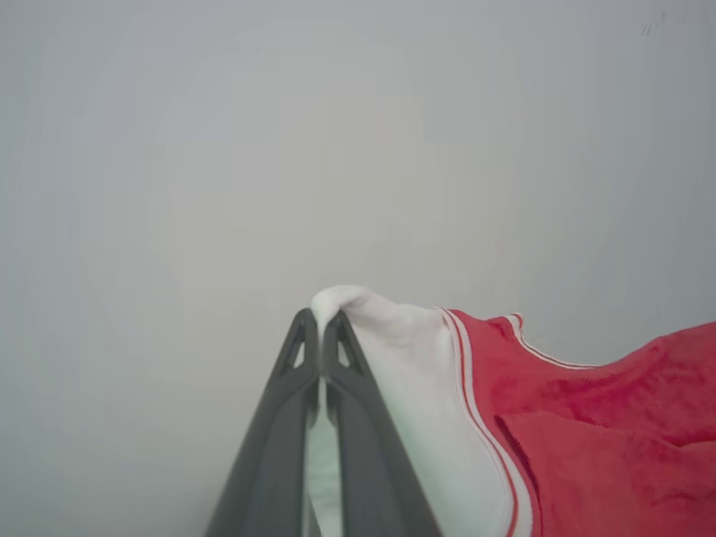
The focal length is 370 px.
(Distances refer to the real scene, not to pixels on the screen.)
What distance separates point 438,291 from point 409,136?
21.5 cm

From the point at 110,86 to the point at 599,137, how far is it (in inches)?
22.92

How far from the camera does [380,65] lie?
1.365ft

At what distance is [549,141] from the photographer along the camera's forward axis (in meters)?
0.467

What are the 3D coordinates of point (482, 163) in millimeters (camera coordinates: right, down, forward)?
(156, -133, 471)

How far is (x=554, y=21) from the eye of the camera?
1.370 feet

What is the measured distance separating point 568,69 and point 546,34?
0.049m

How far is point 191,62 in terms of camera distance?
14.50 inches

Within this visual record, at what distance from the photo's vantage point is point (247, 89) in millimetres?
390

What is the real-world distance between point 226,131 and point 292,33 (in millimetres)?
132

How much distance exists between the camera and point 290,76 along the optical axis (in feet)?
1.303

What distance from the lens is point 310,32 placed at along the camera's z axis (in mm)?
393

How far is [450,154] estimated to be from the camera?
46.1 cm

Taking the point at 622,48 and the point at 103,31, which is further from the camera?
the point at 622,48

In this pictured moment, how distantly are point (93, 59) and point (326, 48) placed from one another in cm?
25.0

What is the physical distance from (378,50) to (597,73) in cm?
26.6

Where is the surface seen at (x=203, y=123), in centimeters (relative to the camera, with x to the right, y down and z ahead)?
(-17.2, -16.3, 38.7)

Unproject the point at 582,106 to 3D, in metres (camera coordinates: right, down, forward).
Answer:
(0.274, -0.199, 0.454)

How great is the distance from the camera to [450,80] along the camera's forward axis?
1.412 ft

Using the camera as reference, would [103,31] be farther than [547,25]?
No
